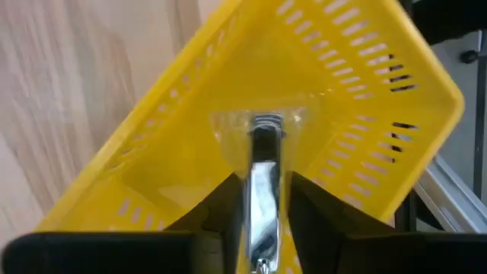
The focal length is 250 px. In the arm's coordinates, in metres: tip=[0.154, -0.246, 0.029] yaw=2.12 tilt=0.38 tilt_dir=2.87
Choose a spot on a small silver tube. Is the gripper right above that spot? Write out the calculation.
Small silver tube: pixel (264, 171)
Going straight down, the gripper lands at: (244, 166)
Error right in the image ≈ -0.007 m (measured in the arm's xy plane; from this camera angle, the point appears right of the landing spot)
Error up in the image ≈ 0.009 m (measured in the arm's xy plane; from this camera angle, the point appears below the landing spot)
Image right, in the arm's axes = (cos(yaw), sin(yaw)) = (cos(2.12), sin(2.12)) = (-0.522, 0.853)
Image up, in the arm's axes = (-sin(yaw), cos(yaw)) = (-0.853, -0.522)
Move = error right * image right + error up * image up = -0.007 * (-0.522, 0.853) + 0.009 * (-0.853, -0.522) = (-0.004, -0.011) m
Target = tip + move = (0.154, -0.246) + (-0.004, -0.011) = (0.150, -0.257) m
Length of the move = sqrt((-0.004)^2 + (-0.011)^2) = 0.012 m
Lined up (within 0.02 m)? 0.012 < 0.02, so yes
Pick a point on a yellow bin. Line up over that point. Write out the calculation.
Yellow bin: pixel (358, 100)
Going straight down, the gripper lands at: (244, 166)
Error right in the image ≈ 0.068 m
Error up in the image ≈ 0.039 m
Image right, in the arm's axes = (cos(yaw), sin(yaw)) = (cos(2.12), sin(2.12)) = (-0.522, 0.853)
Image up, in the arm's axes = (-sin(yaw), cos(yaw)) = (-0.853, -0.522)
Move = error right * image right + error up * image up = 0.068 * (-0.522, 0.853) + 0.039 * (-0.853, -0.522) = (-0.069, 0.038) m
Target = tip + move = (0.154, -0.246) + (-0.069, 0.038) = (0.085, -0.208) m
Length of the move = sqrt((-0.069)^2 + 0.038^2) = 0.079 m
Lined up already (within 0.02 m)? 0.079 >= 0.02, so no
